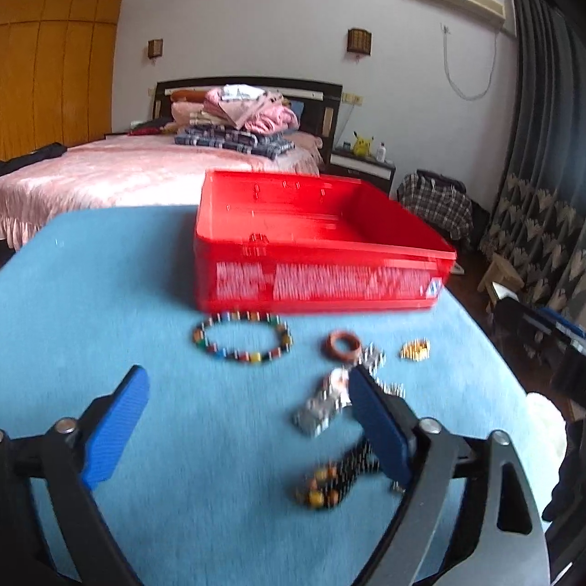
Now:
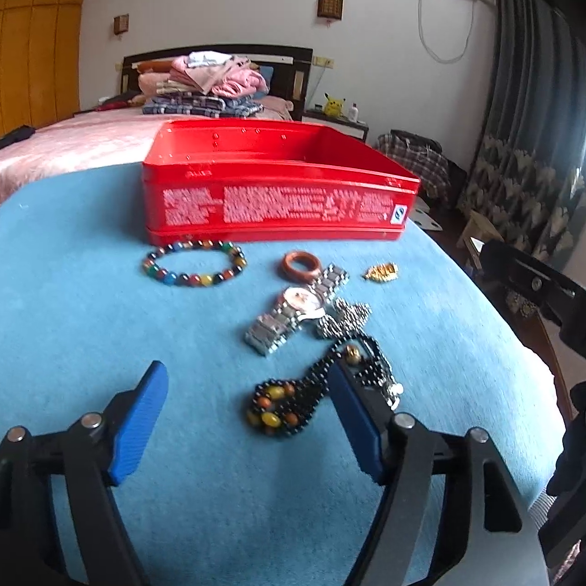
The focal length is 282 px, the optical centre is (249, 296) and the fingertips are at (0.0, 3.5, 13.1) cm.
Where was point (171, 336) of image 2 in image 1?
[223, 414]
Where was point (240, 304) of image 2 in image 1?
[288, 385]
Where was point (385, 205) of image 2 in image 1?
[422, 281]
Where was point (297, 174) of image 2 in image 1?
[345, 254]
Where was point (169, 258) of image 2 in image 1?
[218, 330]
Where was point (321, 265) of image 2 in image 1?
[362, 345]
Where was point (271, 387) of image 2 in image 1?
[316, 469]
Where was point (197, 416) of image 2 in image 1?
[250, 490]
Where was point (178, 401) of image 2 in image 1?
[232, 476]
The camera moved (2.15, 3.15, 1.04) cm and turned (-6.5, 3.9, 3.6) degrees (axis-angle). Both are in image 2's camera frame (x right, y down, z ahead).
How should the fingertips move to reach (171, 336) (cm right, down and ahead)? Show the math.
In image 1: (223, 414)
Lens distortion: too large to triangulate
Depth ≈ 15.1 cm
Right of the camera = (x - centre x) × depth / focal length = (171 - 249) × 15.1 / 282 = -4.2 cm
Down from the camera = (y - centre y) × depth / focal length = (336 - 296) × 15.1 / 282 = 2.1 cm
Offset = (right, down, depth) - fingertips = (-4.2, 2.1, 15.1) - (0.0, 3.5, 13.1) = (-4.2, -1.4, 2.0) cm
Would the fingertips close on that exact spot? no
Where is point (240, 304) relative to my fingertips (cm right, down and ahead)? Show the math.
In image 1: (288, 385)
Lens distortion: too large to triangulate
Depth ≈ 17.4 cm
Right of the camera = (x - centre x) × depth / focal length = (240 - 249) × 17.4 / 282 = -0.6 cm
Down from the camera = (y - centre y) × depth / focal length = (304 - 296) × 17.4 / 282 = 0.5 cm
Offset = (right, down, depth) - fingertips = (-0.6, 0.5, 17.4) - (0.0, 3.5, 13.1) = (-0.6, -3.0, 4.3) cm
Would the fingertips close on that exact spot? no
